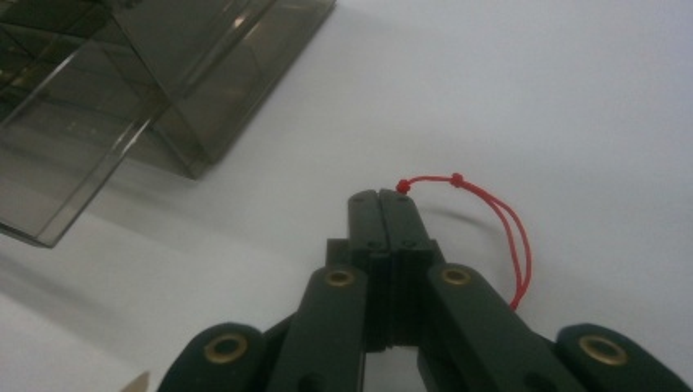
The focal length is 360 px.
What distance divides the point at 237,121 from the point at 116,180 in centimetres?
6.2

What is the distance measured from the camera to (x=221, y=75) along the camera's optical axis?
14.3 cm

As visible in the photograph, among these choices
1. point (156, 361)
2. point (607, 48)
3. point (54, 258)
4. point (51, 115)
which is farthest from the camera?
point (607, 48)

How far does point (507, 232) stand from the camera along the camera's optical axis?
126 millimetres

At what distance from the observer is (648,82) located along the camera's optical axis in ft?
0.507

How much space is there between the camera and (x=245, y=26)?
148mm

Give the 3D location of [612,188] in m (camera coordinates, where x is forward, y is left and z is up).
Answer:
(0.130, -0.098, 0.003)

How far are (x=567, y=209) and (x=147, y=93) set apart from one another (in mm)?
153

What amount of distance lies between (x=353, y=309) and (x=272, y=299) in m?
0.069

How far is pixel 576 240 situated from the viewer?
0.121m

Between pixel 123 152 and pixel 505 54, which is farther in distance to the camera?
pixel 505 54

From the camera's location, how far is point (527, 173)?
13.8 centimetres

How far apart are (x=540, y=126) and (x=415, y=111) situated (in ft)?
0.172

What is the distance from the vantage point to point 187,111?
0.430ft

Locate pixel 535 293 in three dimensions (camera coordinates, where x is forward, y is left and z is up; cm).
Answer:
(11.4, -6.1, -3.1)

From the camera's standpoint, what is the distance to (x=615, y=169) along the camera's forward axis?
134 millimetres

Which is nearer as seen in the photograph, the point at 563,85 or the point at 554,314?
the point at 554,314
